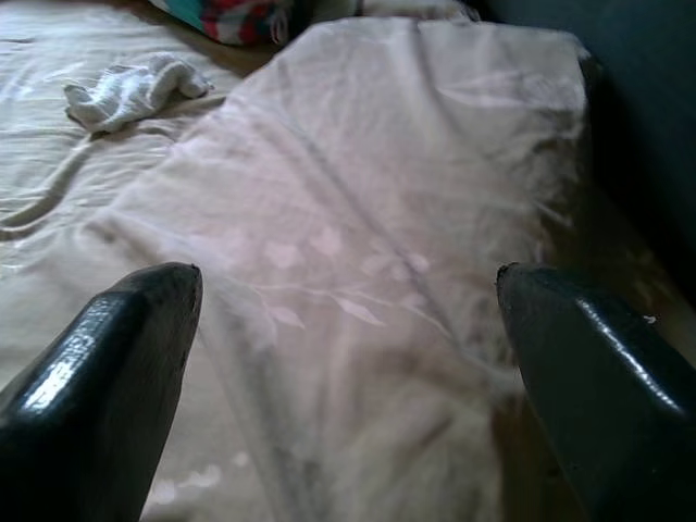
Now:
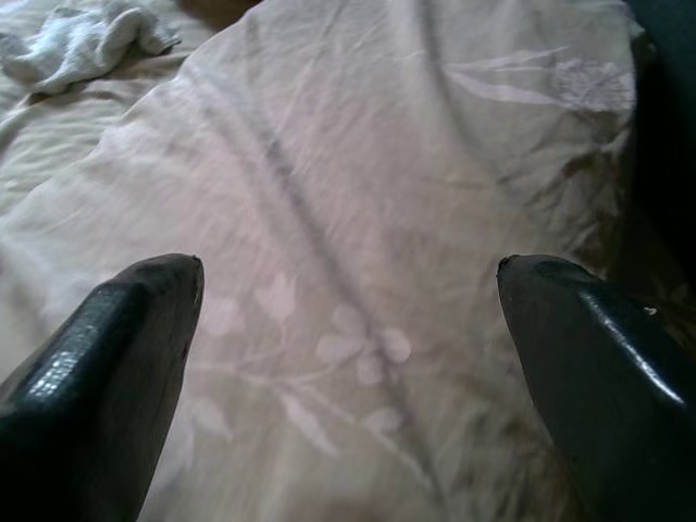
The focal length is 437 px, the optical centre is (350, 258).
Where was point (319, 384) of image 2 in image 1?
[364, 288]
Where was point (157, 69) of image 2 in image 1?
[195, 108]
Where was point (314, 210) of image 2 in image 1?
[347, 185]
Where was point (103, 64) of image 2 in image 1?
[152, 106]
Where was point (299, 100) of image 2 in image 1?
[326, 115]
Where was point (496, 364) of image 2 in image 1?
[491, 270]
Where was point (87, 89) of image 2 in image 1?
[139, 127]
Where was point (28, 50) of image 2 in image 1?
[91, 98]
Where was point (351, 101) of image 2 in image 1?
[367, 113]
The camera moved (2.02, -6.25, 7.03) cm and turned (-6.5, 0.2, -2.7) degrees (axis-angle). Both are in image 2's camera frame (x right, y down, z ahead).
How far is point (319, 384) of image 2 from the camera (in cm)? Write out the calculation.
Match in image 1: (364, 288)
Lens distortion: small
With the camera's turn undone = (364, 288) rotated by (6.5, -0.2, 2.7) degrees = (362, 239)
Shift in y = 239 − 384 = -145 px
Pixels from centre = 239 − 258 = -19 px
Depth = (focal length × move down − pixels from centre × move ahead) ÷ shift = (437 × (-6.25) − (-19) × 7.03) ÷ (-145) = (-2731.25 − (-133.57)) ÷ (-145) = -2597.68 ÷ (-145) = 17.9 cm
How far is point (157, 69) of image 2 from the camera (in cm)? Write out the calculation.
Match in image 1: (195, 108)
Lens distortion: small
With the camera's turn undone = (195, 108) rotated by (6.5, -0.2, 2.7) degrees = (195, 42)
Shift in x = 195 − 157 = 38 px
Pixels from centre = 195 − 350 = -155 px
Depth = (focal length × move right − pixels from centre × move ahead) ÷ shift = (437 × 2.02 − (-155) × 7.03) ÷ 38 = (882.74 − (-1089.65)) ÷ 38 = 1972.39 ÷ 38 = 51.9 cm
